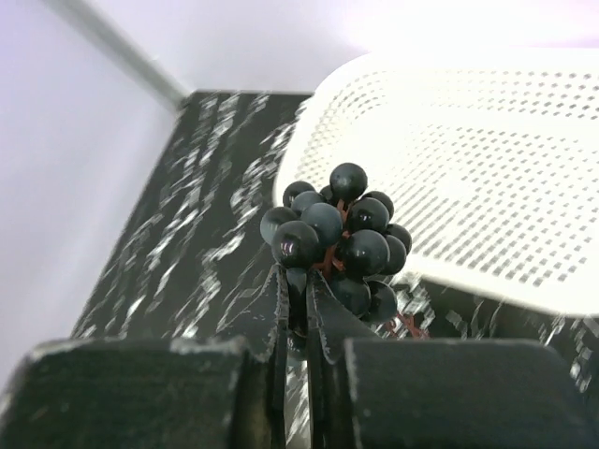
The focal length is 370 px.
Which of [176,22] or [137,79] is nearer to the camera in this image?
[176,22]

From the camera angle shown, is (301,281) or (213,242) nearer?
(301,281)

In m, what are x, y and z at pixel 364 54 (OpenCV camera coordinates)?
(0.078, -0.220, 0.462)

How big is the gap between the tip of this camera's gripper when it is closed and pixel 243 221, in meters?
0.399

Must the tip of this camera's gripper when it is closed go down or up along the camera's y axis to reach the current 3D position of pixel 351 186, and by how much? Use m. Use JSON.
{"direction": "up", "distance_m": 0.037}

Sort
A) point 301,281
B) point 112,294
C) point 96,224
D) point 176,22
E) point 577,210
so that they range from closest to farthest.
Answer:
1. point 301,281
2. point 577,210
3. point 176,22
4. point 112,294
5. point 96,224

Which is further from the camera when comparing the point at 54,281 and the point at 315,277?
the point at 54,281

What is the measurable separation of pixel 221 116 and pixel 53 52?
0.262 metres

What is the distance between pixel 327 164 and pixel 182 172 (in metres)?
0.288

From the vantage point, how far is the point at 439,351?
0.110 feet

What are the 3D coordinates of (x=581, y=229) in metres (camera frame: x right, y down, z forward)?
(0.272, 0.001, 0.354)

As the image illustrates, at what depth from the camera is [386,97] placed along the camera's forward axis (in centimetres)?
47.6

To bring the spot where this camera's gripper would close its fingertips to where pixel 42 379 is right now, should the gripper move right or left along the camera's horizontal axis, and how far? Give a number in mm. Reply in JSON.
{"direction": "left", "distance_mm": 21}

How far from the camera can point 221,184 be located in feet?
1.912

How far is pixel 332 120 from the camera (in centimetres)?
46.7

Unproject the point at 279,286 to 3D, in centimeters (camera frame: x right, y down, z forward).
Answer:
(-0.8, 1.9, 12.1)

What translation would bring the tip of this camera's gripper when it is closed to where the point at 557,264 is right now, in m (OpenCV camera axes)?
(0.248, 0.015, 0.203)

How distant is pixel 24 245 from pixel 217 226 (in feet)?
1.033

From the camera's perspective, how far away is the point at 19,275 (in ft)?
1.896

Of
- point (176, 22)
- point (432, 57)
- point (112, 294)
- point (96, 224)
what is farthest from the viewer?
point (96, 224)

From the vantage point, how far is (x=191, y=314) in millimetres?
515

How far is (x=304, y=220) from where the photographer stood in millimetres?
144

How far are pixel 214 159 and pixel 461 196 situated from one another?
39.0cm

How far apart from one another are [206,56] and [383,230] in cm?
55.1

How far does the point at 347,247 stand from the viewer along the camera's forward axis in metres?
0.143

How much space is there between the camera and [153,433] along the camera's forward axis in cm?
3.0

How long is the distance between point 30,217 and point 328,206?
2.017ft
